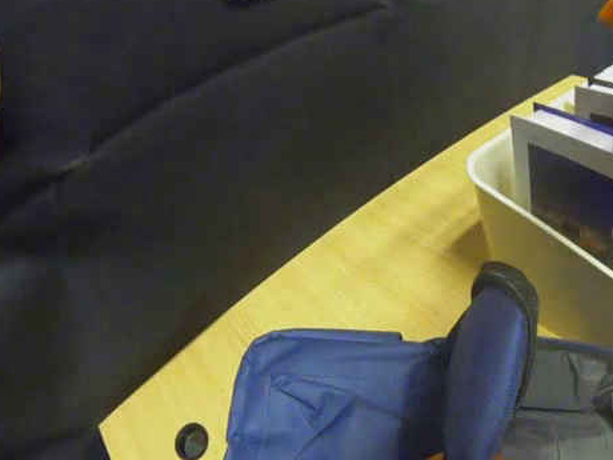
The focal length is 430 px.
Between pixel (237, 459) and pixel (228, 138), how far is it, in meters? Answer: 0.332 meters
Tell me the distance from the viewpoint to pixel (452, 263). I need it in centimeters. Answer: 50.0 centimeters
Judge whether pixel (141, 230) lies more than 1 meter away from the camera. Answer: nope
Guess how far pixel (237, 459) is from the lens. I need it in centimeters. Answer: 30.7 centimeters
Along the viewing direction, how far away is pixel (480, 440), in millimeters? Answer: 112 millimeters
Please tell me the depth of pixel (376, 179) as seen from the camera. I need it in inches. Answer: 23.7 inches
